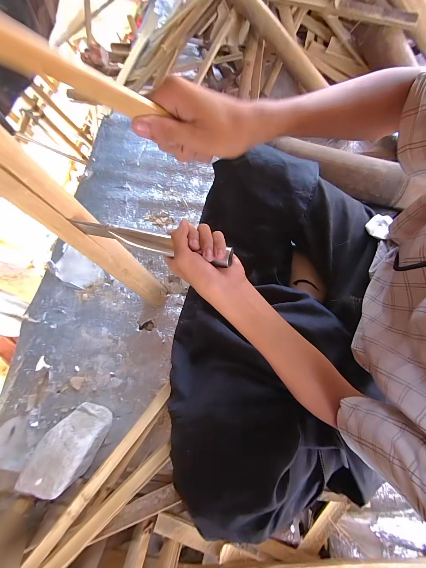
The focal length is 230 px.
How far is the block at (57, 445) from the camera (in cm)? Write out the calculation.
Opposite edges: (96, 404), (37, 498)
Physical size ~ 24.1 cm
Apparent size = sqrt((96 - 37)**2 + (498 - 404)**2) = 111 px
Distance from the camera = focal length * physical size / apparent size = 230 * 24.1 / 111 = 49.9 cm
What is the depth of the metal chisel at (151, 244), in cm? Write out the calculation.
Opposite edges: (72, 224), (232, 256)
Physical size ~ 23.3 cm
Apparent size = sqrt((232 - 72)**2 + (256 - 224)**2) = 163 px
Distance from the camera = focal length * physical size / apparent size = 230 * 23.3 / 163 = 32.9 cm
